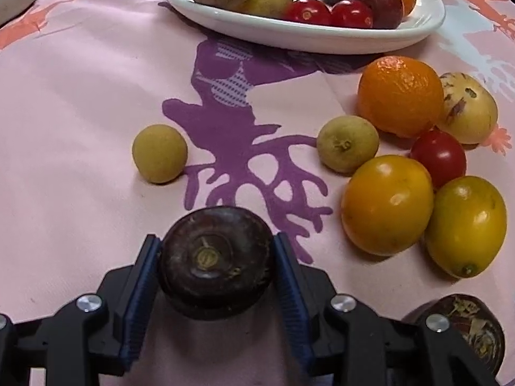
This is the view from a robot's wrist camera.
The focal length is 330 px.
1. Please estimate how far the cherry tomato seen at (348, 15) lies from the dark purple fruit seen at (216, 252).
roughly 17.2 cm
2. What's the actual width across the dark purple fruit seen at (216, 252)?
roughly 3.8 cm
3. Ranking the dark purple fruit seen at (216, 252) and the cherry tomato seen at (348, 15) by distance from the camera, which comes out farther?
the cherry tomato
